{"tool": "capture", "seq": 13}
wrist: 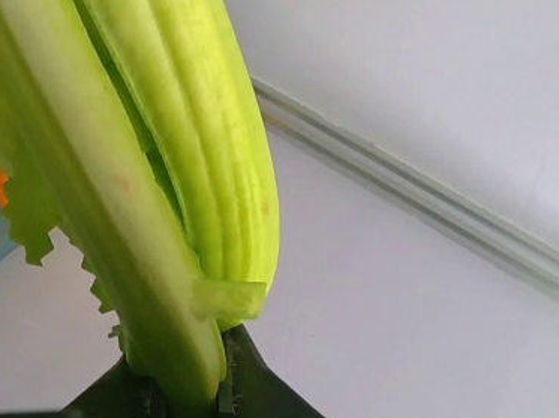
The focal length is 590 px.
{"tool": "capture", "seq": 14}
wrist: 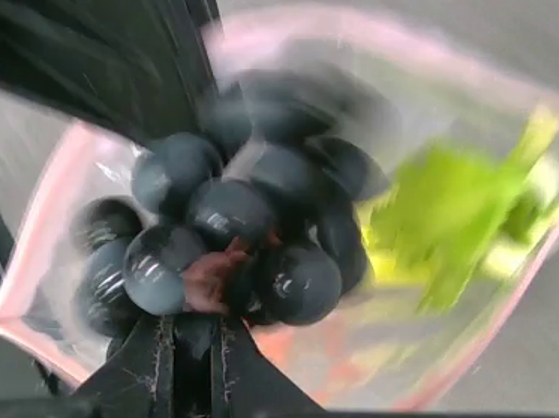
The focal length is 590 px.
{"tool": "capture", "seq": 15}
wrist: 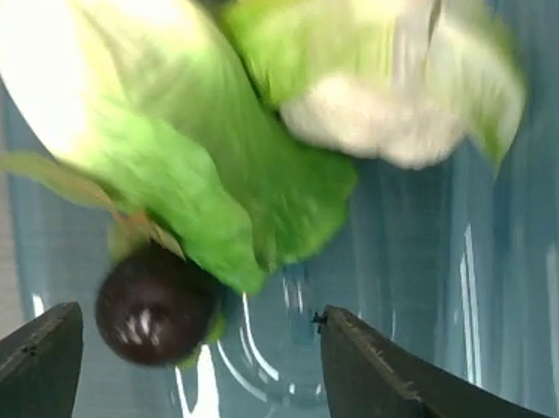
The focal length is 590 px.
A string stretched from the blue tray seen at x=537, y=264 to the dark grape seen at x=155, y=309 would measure 20.2 cm.
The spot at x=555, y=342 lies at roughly 32.5 cm from the camera.
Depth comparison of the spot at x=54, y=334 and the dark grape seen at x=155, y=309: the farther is the dark grape seen at x=155, y=309.
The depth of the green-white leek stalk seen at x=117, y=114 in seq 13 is 7.7 cm.
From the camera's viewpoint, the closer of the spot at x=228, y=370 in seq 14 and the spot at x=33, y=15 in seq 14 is the spot at x=228, y=370 in seq 14.
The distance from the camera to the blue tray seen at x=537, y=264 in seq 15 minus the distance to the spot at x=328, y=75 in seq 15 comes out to 8.3 cm.
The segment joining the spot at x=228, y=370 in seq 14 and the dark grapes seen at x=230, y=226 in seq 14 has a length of 3.7 cm.
